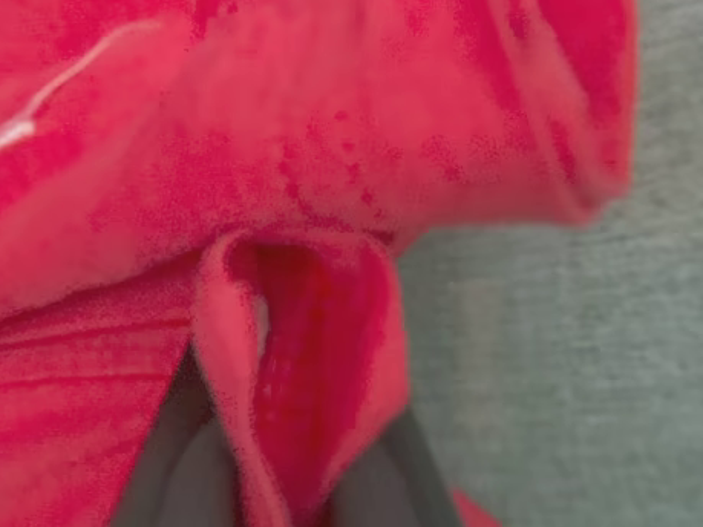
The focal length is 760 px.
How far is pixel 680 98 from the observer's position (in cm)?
8.6

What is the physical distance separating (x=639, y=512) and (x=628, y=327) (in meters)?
0.021

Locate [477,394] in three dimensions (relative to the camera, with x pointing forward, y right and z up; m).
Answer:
(0.096, 0.015, -0.016)

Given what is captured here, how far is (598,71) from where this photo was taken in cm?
8.6

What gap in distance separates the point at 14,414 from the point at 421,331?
0.204 ft

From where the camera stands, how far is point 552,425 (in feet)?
0.309

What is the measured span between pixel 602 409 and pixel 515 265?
0.062ft

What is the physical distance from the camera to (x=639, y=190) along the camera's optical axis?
0.290 ft

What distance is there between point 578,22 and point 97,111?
0.062 meters

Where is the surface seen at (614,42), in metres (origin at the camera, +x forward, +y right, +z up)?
(0.086, 0.029, 0.025)

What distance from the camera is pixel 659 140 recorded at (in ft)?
0.287

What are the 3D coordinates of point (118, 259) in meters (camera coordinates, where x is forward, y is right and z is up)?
(0.094, -0.030, 0.000)

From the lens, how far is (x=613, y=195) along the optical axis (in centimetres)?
8.9

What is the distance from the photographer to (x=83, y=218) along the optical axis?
93mm

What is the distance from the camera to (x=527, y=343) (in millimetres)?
94

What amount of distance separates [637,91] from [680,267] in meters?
0.020

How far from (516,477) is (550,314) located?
2.0 centimetres

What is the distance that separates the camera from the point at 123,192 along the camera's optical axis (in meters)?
0.090
